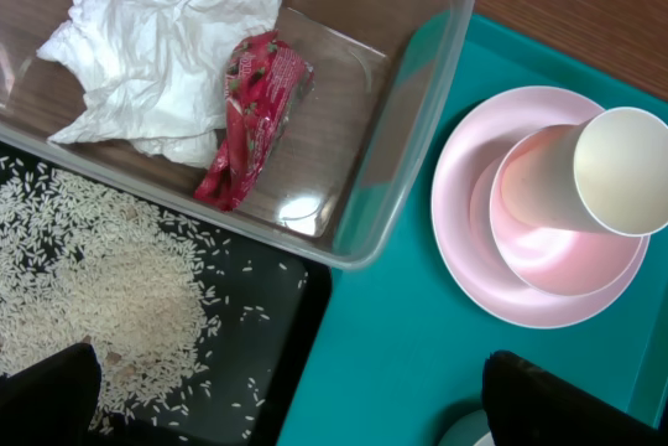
### I'm trying to aim at the pink plate near (527, 109) — tell me the sideways and up/down shift. No need to be exact. Don't use digits.
Right by seven inches, up by one inch

### Q: how far are the fingertips from the white napkin near (141, 48)? No need to be exact. Don't use digits.
Ten inches

### Follow the gripper's pointing line: does it get within 0.9 inches of the red wrapper near (269, 73)?
No

### How far must the arm move sideways so the gripper is aligned with the white cup near (595, 180)? No need to be exact. Don't use digits.
Right by eight inches

### Tell me the sideways distance I'd have to cover to line up with the black tray near (262, 353). No need to be exact. Don't use digits.
Left by one inch

